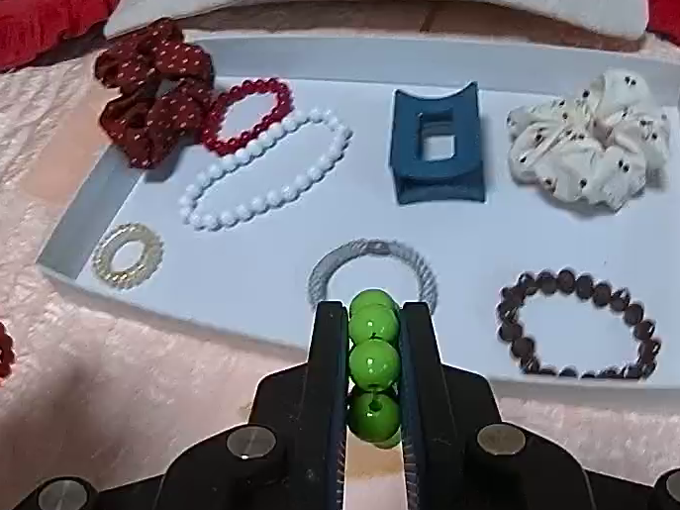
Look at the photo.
Operator: To put the spotted white scrunchie where the white tray near <234, 283> is, should it go right or left in the photo?
(a) left
(b) right
Robot: (a)
Operator: Moving the blue clip horizontally to reach the spotted white scrunchie: right or left?
(a) left
(b) right
Robot: (b)
Operator: Quick check: is the blue clip more than 2 cm wide?
(a) Yes
(b) No
Robot: (a)
Operator: To put the spotted white scrunchie at the white tray near <234, 283>, which way in the frame must it move? Select up or down.
(a) up
(b) down
Robot: (b)
Operator: Is the blue clip down or up from the white tray near <234, 283> as it appears in the image?
(a) down
(b) up
Robot: (b)
